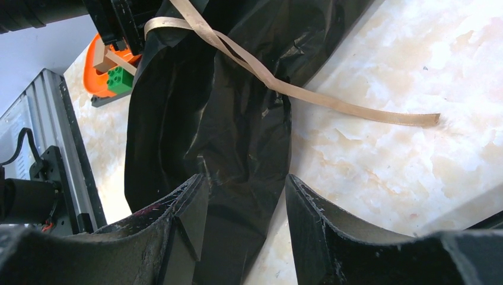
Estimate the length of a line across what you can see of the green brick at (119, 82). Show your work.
Physical span ≈ 4.0 cm
Opposite edges: (119, 94), (120, 67)
Apparent span = √((120 − 119)² + (94 − 67)²) = 27 px
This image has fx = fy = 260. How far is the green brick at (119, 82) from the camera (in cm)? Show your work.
Depth = focal length × physical span / apparent span = 260 × 4.0 / 27 = 38.5 cm
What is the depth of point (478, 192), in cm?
18.9
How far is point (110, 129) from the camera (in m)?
0.397
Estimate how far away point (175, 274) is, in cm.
8.6
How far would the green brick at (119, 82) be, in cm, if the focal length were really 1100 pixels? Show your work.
Depth = focal length × physical span / apparent span = 1100 × 4.0 / 27 = 163.0 cm
